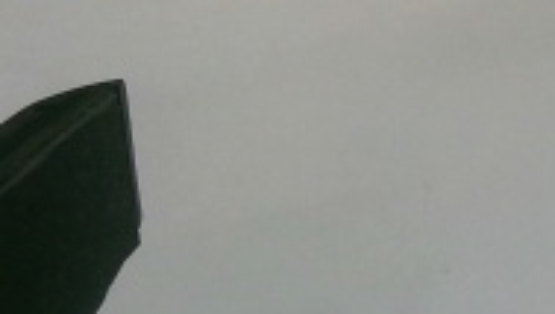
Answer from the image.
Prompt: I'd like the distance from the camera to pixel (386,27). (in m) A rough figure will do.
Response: Depth: 0.33 m.

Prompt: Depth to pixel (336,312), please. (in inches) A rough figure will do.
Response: The depth is 8 in.

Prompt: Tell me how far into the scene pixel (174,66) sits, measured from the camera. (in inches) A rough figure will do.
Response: Pixel (174,66) sits about 13 in away.

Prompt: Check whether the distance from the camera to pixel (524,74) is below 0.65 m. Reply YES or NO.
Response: YES

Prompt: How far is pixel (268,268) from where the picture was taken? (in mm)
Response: Around 226 mm.

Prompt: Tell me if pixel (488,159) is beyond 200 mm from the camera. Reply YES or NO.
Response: YES

